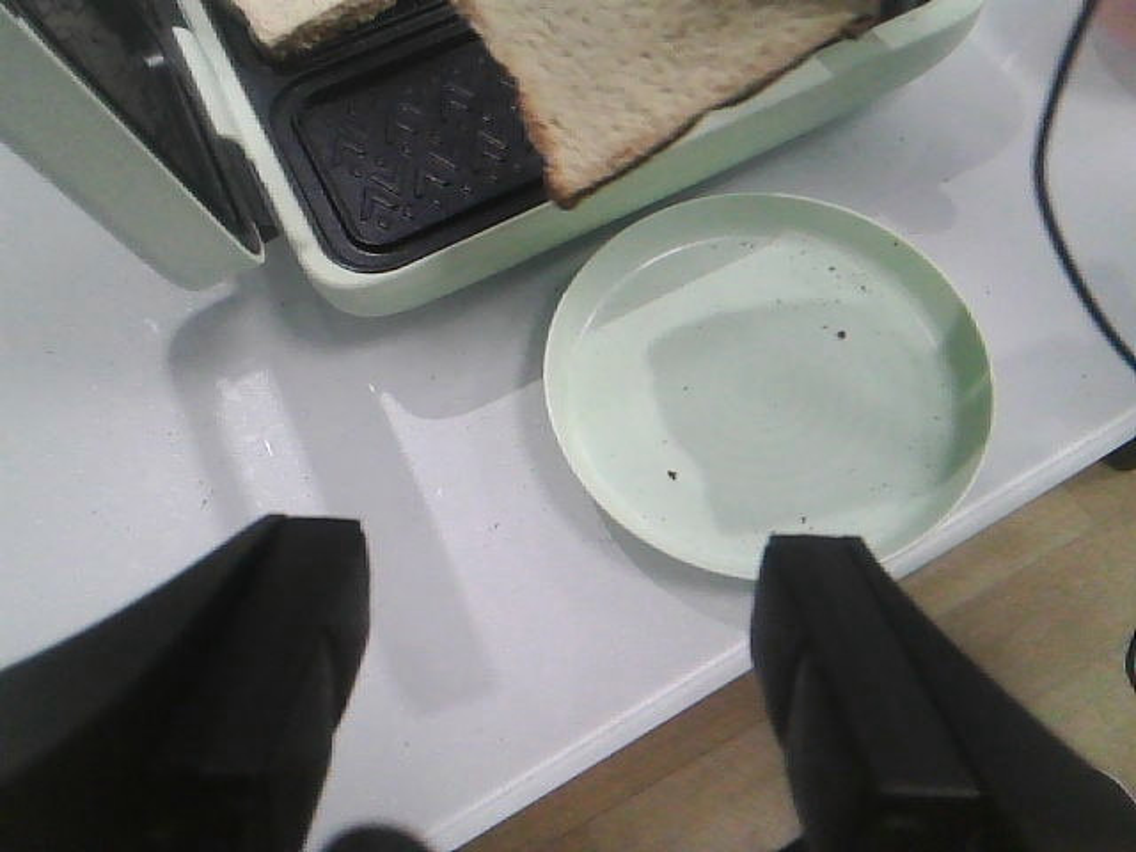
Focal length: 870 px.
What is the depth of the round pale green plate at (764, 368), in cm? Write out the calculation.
Real span ≈ 18.4 cm
Edge pixels: (550, 413), (984, 351)
Apparent span = √((984 - 550)² + (413 - 351)²) = 438 px
Distance = focal length · real span / apparent span = 870 · 18.4 / 438 = 36.5 cm
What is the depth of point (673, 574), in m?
0.349
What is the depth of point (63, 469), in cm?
38.5
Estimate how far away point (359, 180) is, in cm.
38.1
